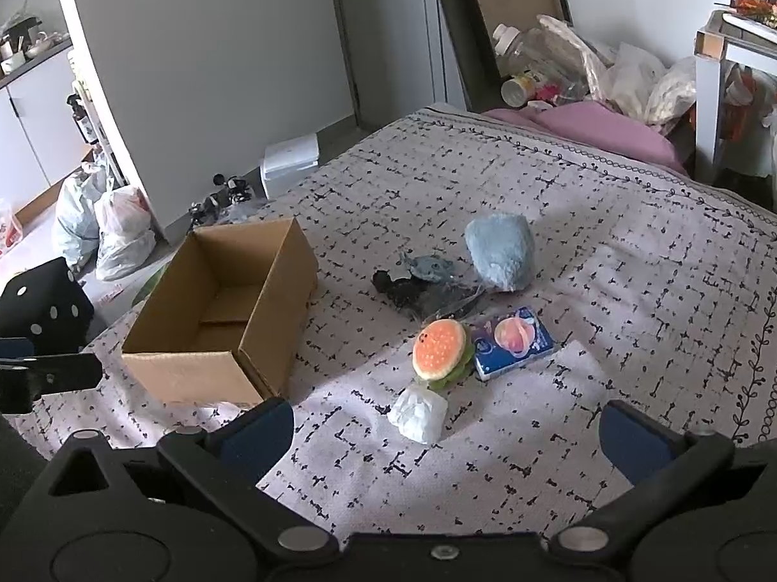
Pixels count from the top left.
### Suppose the robot's fingers can barely span the cardboard box at (216,334). Would they span the fuzzy pale blue plush?
Yes

### To drag the cardboard box at (216,334) toward the centre of the photo, which way should it be pulled, left or right?
Right

